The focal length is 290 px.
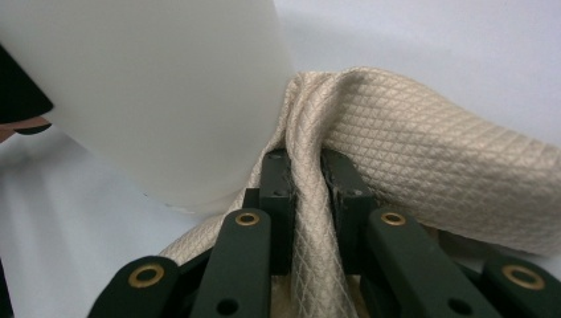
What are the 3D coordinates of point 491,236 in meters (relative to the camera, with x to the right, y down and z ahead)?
(0.065, 0.024, 0.087)

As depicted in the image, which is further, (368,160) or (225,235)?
(368,160)

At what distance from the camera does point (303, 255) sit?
0.07 m

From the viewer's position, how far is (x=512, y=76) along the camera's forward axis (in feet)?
0.42

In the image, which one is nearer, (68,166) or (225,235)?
(225,235)

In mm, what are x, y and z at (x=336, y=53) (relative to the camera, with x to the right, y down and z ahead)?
(34, -63, 172)

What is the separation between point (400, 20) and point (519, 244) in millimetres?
139

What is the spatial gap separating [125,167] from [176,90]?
0.04 m

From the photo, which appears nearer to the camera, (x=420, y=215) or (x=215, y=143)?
(x=420, y=215)

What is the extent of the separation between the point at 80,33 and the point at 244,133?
2.27 inches

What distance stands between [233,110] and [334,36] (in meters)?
0.11

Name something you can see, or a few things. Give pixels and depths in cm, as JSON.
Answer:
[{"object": "quilted cloth", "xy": [410, 145], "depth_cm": 8.8}, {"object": "cylinder wall", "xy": [151, 100], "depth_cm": 9.3}]

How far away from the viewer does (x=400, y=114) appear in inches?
3.52

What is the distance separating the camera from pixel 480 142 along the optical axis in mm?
80

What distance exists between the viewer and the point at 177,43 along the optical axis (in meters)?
0.09

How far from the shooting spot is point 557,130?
11.2 cm

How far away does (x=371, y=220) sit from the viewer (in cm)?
7.0

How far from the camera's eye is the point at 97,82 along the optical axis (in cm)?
8.5
